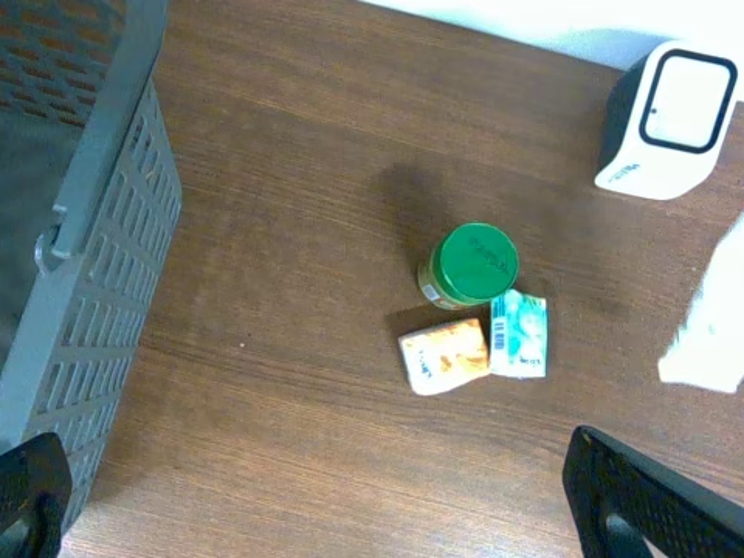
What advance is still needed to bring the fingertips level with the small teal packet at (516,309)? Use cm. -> Around 33.0 centimetres to go.
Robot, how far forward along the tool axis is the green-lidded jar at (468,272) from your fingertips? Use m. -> 0.310 metres.
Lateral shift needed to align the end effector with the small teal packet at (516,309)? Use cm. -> Approximately 17.8 centimetres to the right.
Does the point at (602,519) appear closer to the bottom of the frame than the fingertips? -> Yes.
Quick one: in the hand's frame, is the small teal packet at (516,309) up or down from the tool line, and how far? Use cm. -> It's 15.3 centimetres down in the gripper's frame.
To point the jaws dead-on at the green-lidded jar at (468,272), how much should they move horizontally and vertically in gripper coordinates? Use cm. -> Go 12.3 centimetres to the right and 10.6 centimetres down.
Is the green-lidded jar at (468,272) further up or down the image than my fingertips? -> In the image, the green-lidded jar at (468,272) appears further up.
